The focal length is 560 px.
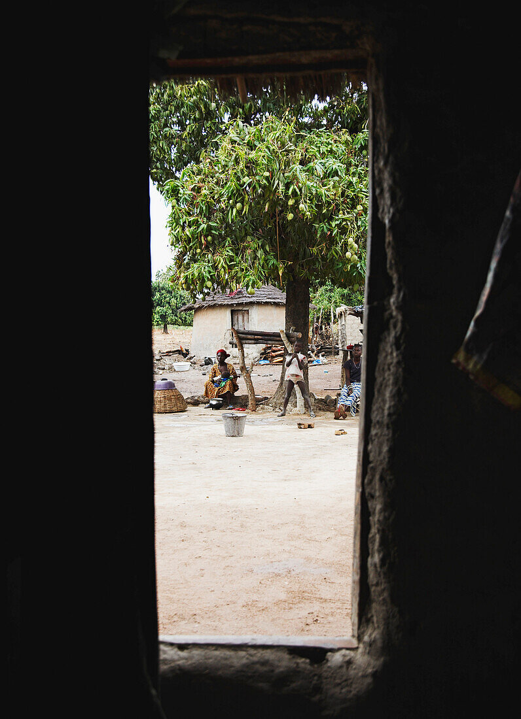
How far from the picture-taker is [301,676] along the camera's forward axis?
1873mm

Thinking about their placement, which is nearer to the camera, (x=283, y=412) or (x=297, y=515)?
(x=297, y=515)

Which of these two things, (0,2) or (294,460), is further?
(294,460)

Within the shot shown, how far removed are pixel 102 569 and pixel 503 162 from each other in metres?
1.67

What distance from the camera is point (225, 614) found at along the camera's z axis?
3006 mm

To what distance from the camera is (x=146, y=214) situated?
1.67 m

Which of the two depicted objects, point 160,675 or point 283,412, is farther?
point 283,412

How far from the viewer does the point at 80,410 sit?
1458 millimetres

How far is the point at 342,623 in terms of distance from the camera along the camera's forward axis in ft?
9.52

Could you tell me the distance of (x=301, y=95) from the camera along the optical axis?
2582 mm

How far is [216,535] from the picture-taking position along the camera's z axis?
4348 millimetres

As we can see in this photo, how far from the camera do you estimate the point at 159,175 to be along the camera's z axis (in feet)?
39.9

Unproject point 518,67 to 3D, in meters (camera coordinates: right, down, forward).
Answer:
(0.80, -0.90, 1.74)

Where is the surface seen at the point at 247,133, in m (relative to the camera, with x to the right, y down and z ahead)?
(-0.21, -3.75, 9.29)

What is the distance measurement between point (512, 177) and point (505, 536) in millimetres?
1118

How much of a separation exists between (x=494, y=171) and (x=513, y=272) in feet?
2.04

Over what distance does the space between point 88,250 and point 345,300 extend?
26.3 metres

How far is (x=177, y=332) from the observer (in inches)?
1300

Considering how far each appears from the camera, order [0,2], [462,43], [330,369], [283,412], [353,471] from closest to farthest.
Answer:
[0,2], [462,43], [353,471], [283,412], [330,369]

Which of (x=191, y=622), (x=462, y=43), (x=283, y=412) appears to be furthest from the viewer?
(x=283, y=412)

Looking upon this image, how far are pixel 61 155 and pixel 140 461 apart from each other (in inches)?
33.6

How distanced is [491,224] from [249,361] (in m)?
21.3

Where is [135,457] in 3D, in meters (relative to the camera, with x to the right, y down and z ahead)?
(-0.36, 0.28, 1.61)
